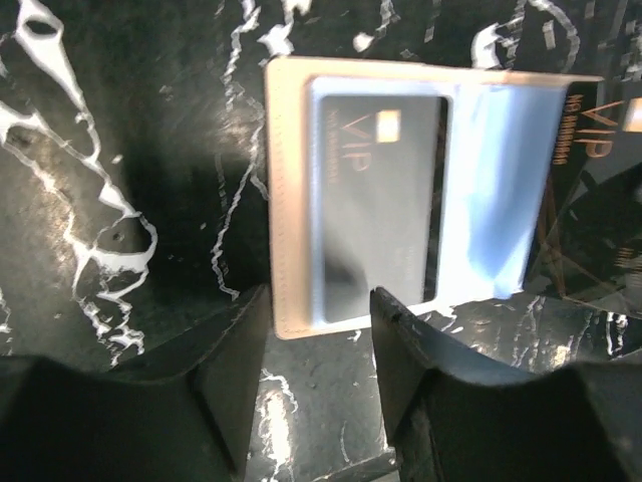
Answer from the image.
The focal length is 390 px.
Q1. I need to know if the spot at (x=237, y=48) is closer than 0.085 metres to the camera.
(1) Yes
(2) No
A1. (2) No

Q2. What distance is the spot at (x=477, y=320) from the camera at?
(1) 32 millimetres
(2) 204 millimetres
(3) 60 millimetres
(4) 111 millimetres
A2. (2) 204 millimetres

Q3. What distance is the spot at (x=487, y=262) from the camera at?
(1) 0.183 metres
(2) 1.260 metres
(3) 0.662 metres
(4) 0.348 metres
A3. (1) 0.183 metres

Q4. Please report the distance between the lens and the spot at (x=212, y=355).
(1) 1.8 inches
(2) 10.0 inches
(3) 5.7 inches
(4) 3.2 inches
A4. (4) 3.2 inches

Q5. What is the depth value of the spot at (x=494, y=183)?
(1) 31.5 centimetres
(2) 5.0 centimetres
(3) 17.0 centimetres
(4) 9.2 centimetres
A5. (3) 17.0 centimetres

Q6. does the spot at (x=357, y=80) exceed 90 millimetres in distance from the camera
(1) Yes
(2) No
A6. (1) Yes

